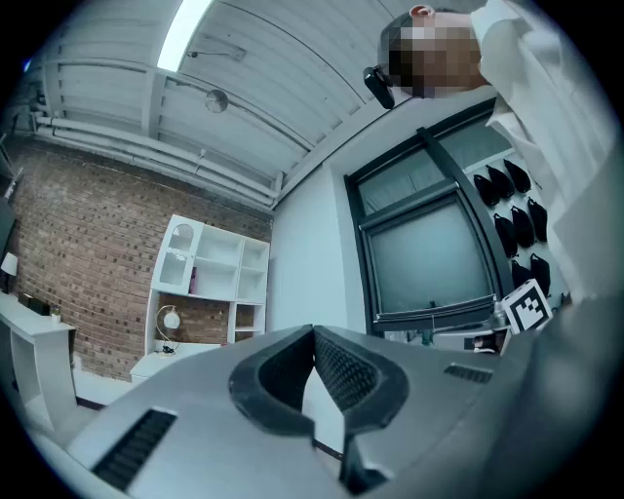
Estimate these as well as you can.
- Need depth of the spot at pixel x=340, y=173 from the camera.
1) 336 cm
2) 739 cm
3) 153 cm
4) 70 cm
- 3) 153 cm
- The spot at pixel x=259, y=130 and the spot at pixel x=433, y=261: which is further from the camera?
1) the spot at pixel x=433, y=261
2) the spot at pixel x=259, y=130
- 2) the spot at pixel x=259, y=130
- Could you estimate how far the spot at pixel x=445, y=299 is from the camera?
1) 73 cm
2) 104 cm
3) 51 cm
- 1) 73 cm
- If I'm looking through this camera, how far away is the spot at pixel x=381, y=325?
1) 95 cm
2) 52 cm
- 1) 95 cm
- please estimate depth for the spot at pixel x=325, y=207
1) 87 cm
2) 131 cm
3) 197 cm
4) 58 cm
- 2) 131 cm
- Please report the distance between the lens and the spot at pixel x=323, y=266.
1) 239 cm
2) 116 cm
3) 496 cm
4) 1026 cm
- 2) 116 cm
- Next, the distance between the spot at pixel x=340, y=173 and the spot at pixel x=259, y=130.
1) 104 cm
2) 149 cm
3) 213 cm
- 1) 104 cm
